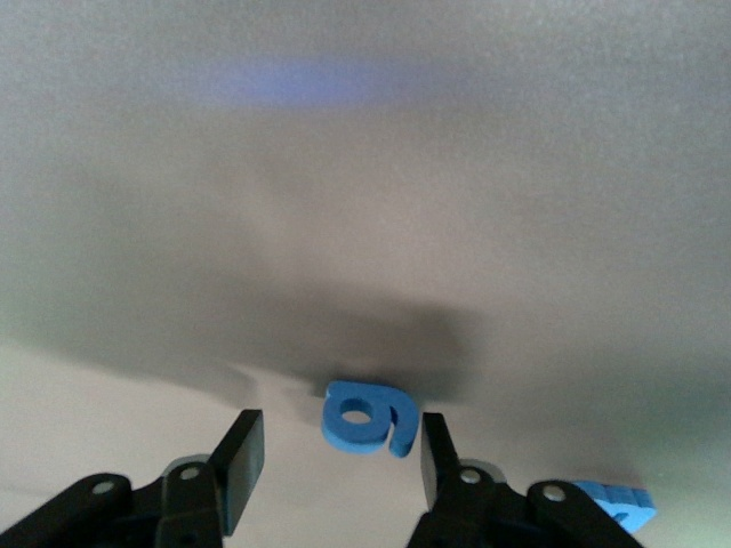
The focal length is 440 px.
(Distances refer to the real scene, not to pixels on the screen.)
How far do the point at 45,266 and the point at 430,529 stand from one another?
13.4 centimetres

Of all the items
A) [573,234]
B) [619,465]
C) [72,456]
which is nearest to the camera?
[573,234]

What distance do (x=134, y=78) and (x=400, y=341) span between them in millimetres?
102

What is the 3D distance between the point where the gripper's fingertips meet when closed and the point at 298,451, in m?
0.03

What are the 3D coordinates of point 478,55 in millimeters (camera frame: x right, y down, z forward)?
(23, -47, 92)

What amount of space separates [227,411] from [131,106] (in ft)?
0.39

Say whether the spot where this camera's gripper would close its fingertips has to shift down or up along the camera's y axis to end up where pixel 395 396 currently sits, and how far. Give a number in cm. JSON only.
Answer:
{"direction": "up", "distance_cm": 2.1}

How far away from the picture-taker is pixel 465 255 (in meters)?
0.12

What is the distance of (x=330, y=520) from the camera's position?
225 mm

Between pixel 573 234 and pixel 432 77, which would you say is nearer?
pixel 432 77

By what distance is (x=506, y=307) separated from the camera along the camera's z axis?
0.434 ft

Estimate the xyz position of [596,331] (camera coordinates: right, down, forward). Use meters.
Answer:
(0.070, 0.016, 0.135)

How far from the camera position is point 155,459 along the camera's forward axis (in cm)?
20.3

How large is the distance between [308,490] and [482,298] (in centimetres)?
13.7

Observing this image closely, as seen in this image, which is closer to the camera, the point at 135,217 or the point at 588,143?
the point at 588,143

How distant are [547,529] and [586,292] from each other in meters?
0.06

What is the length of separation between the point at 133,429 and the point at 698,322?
0.21 meters

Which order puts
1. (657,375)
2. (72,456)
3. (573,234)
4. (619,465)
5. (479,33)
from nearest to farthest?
(479,33) → (573,234) → (657,375) → (619,465) → (72,456)

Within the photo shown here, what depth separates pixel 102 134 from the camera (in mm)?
109

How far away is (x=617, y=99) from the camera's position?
0.311ft

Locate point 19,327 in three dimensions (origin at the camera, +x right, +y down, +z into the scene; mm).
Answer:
(-123, 17, 155)

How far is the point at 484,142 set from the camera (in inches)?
4.04

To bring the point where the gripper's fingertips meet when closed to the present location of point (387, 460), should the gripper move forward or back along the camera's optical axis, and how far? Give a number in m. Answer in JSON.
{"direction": "forward", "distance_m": 0.023}

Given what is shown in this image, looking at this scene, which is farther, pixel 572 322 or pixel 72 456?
pixel 72 456

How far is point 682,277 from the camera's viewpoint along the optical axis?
12.1 centimetres

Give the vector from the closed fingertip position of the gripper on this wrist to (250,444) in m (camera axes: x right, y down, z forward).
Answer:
(-0.028, -0.008, -0.021)

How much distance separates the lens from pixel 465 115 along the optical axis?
9.9 centimetres
